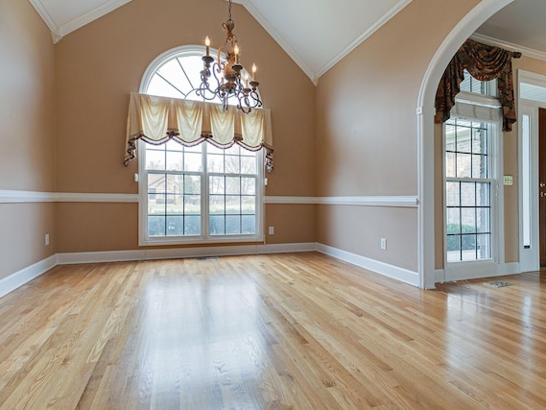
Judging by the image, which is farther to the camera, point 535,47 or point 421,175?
point 535,47

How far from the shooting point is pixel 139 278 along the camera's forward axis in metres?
3.04

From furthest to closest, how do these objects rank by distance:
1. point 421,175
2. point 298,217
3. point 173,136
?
point 298,217, point 173,136, point 421,175

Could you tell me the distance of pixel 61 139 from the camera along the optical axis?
3.64 m

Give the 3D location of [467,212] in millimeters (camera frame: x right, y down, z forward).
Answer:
(2222, 88, 3329)

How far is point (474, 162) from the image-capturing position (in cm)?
338

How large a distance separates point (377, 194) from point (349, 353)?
87.6 inches

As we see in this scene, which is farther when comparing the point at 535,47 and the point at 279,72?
the point at 279,72

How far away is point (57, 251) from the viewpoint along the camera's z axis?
11.9ft

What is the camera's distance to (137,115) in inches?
152

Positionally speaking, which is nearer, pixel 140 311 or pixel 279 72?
pixel 140 311

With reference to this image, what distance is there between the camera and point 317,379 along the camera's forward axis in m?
1.37

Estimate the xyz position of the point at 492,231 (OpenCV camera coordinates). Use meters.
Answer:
(2.57, 0.32, 3.42)

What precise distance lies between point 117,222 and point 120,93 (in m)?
1.78

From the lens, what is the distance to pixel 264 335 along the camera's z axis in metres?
1.80

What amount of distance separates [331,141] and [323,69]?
1.20 metres

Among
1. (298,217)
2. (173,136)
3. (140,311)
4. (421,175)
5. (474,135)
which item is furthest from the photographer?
(298,217)

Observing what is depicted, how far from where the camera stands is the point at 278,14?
4.29 meters

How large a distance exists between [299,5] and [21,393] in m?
4.71

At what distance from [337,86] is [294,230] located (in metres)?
2.33

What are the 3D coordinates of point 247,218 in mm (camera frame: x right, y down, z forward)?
(-421, 216, 4568)

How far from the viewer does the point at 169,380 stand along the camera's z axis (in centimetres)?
134

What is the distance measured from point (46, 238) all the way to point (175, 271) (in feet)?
5.24
